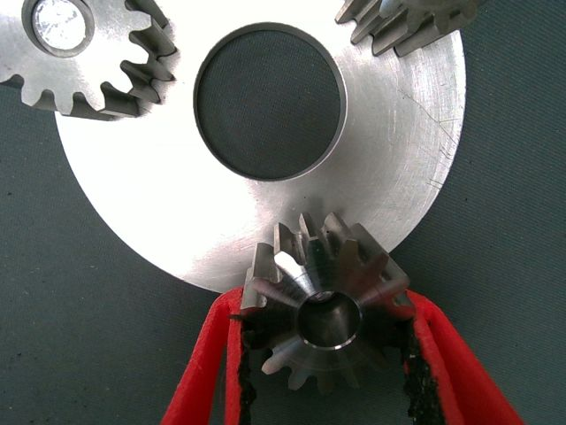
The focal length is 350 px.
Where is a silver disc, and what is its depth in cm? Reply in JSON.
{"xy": [193, 216], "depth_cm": 12.3}
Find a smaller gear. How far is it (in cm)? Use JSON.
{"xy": [325, 303], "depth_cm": 8.4}
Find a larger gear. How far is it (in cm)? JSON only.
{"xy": [80, 57], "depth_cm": 8.4}
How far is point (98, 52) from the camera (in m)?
0.08
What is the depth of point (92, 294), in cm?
13.1
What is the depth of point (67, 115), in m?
0.09
